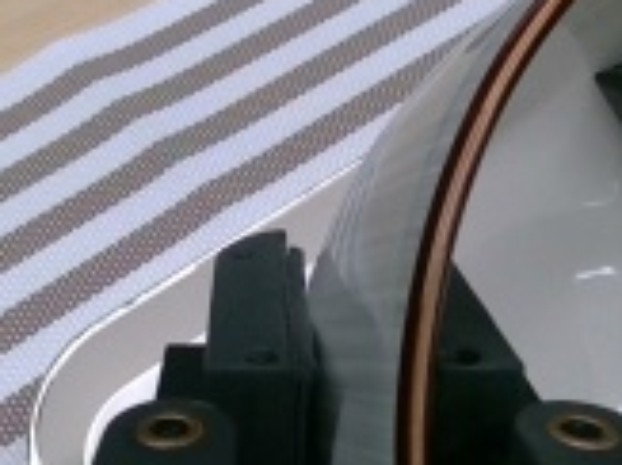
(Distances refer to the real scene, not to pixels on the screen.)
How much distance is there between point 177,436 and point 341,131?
0.192 m

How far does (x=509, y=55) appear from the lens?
6.8cm

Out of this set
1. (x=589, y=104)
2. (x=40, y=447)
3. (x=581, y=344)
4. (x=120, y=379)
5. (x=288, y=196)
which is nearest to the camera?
(x=589, y=104)

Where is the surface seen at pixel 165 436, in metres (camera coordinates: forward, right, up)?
(0.068, -0.012, -0.017)

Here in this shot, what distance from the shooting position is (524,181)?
0.118 m

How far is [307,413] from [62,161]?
187 mm

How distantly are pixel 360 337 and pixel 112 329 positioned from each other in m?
0.127

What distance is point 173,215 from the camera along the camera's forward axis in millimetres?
232

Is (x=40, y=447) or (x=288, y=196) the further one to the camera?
(x=288, y=196)

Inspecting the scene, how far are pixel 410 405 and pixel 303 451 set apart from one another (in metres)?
0.018

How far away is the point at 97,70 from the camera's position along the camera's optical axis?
0.885 feet

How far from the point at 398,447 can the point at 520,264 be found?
6.8 centimetres

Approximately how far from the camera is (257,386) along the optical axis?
0.074 meters

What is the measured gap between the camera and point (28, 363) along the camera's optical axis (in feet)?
0.660

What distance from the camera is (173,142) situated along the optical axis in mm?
249

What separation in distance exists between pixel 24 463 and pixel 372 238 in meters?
0.141

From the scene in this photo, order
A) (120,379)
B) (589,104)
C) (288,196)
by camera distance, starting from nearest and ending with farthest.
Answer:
(589,104) < (120,379) < (288,196)

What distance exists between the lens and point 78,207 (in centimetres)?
23.3

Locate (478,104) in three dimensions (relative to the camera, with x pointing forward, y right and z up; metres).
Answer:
(0.067, 0.013, 0.010)

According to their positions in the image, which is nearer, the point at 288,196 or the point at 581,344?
the point at 581,344

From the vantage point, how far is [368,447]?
0.220ft

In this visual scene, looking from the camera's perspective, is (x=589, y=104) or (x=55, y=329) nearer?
(x=589, y=104)

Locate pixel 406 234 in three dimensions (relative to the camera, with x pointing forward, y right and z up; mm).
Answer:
(69, 8, 0)
